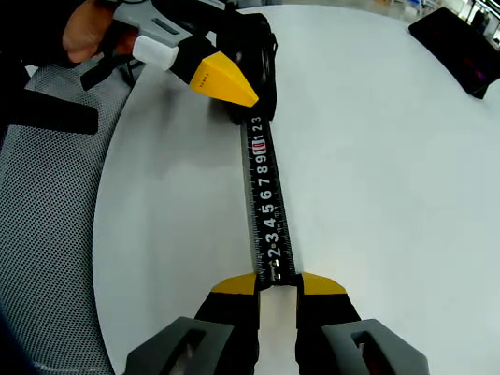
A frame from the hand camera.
What's the grasp width for the tape measure?
Around 2.3 centimetres.

